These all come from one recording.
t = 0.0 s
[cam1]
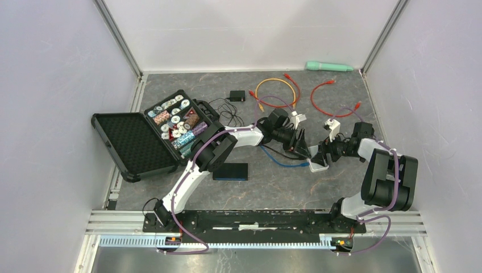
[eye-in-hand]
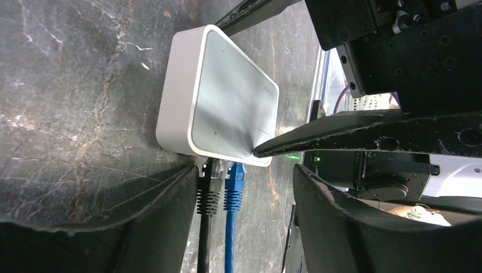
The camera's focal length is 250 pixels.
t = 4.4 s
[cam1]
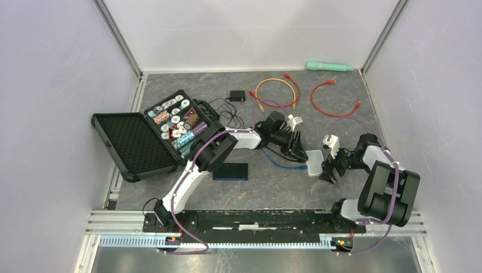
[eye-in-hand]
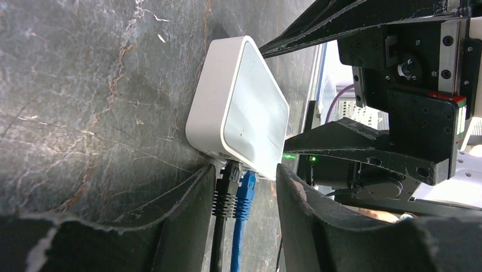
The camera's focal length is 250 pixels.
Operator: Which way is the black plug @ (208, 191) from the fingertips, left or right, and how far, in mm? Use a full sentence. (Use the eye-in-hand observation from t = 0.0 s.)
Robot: The arm's lateral step to align the jaws with the black plug @ (208, 191) is 19 mm left.
